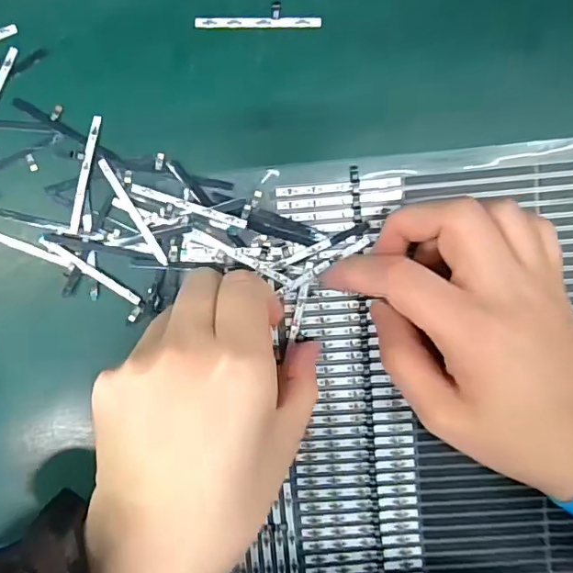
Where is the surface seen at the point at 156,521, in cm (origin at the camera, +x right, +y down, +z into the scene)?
(-4.8, 8.5, 18.3)

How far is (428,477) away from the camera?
28.0 cm

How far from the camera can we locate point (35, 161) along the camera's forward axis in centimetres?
24.0

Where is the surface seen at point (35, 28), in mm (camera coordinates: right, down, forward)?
(-124, -128, 231)

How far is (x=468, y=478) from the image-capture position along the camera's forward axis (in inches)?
11.06

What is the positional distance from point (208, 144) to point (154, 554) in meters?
0.181

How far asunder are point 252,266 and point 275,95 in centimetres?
8.5

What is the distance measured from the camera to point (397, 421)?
273 millimetres

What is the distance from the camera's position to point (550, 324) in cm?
22.0

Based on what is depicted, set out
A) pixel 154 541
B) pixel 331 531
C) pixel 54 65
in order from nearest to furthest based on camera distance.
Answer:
1. pixel 154 541
2. pixel 54 65
3. pixel 331 531

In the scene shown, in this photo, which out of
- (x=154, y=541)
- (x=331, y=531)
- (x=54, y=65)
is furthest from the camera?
(x=331, y=531)

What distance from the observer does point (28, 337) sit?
255 millimetres

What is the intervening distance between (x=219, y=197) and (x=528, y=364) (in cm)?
14.9

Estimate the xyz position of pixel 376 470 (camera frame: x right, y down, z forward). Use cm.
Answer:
(4.4, 9.4, 27.6)

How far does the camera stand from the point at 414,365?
0.237m

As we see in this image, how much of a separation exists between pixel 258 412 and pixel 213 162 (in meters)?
0.126

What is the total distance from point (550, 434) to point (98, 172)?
0.749ft

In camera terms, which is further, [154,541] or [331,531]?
[331,531]

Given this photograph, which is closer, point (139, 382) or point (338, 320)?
point (139, 382)

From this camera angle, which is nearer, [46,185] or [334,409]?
[46,185]

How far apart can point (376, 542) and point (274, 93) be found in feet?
0.766

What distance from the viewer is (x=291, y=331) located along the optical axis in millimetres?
261

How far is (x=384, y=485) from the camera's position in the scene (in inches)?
10.93
